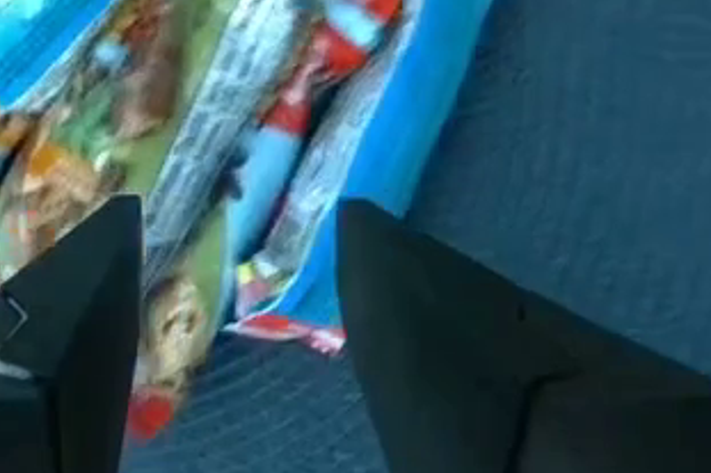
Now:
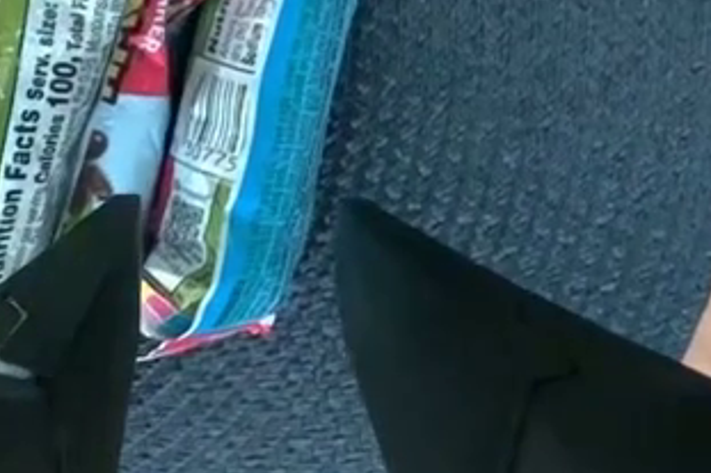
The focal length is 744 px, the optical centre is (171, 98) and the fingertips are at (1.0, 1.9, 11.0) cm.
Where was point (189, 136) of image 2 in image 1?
[307, 170]
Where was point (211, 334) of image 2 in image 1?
[289, 322]
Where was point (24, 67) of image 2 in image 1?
[206, 82]
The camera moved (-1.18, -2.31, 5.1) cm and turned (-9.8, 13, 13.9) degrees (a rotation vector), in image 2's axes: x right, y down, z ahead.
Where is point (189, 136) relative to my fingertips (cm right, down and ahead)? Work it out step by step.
Match in image 1: (307, 170)
Lens distortion: small
Corrected for the turn = (307, 170) rotated by (9.8, -13, -13.9) degrees = (136, 29)
Parallax in y = 29 - 136 = -107 px
Pixels from centre = 29 - 98 = -69 px
Depth = (focal length × move down - pixels from centre × move ahead) / parallax = (744 × (-2.31) - (-69) × 5.1) / (-107) = (-1718.64 - (-351.9)) / (-107) = -1366.74 / (-107) = 12.8 cm
Right of the camera = (x - centre x) × depth / focal length = (189 - 171) × 12.8 / 744 = 0.3 cm
Down from the camera = (y - centre y) × depth / focal length = (136 - 98) × 12.8 / 744 = 0.7 cm
From the fingertips = (right, down, depth) - fingertips = (0.3, 0.7, 12.8) - (1.0, 1.9, 11.0) = (-0.7, -1.2, 1.8) cm
Between the fingers? no
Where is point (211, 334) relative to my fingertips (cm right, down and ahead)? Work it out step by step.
Match in image 1: (289, 322)
Lens distortion: small
Corrected for the turn = (289, 322) rotated by (9.8, -13, -13.9) degrees = (152, 174)
Parallax in y = 174 - 334 = -160 px
Pixels from centre = 174 - 98 = 76 px
Depth = (focal length × move down - pixels from centre × move ahead) / parallax = (744 × (-2.31) - 76 × 5.1) / (-160) = (-1718.64 - 387.6) / (-160) = -2106.24 / (-160) = 13.2 cm
Right of the camera = (x - centre x) × depth / focal length = (211 - 171) × 13.2 / 744 = 0.7 cm
Down from the camera = (y - centre y) × depth / focal length = (334 - 98) × 13.2 / 744 = 4.2 cm
From the fingertips = (right, down, depth) - fingertips = (0.7, 4.2, 13.2) - (1.0, 1.9, 11.0) = (-0.3, 2.3, 2.2) cm
Between the fingers? no
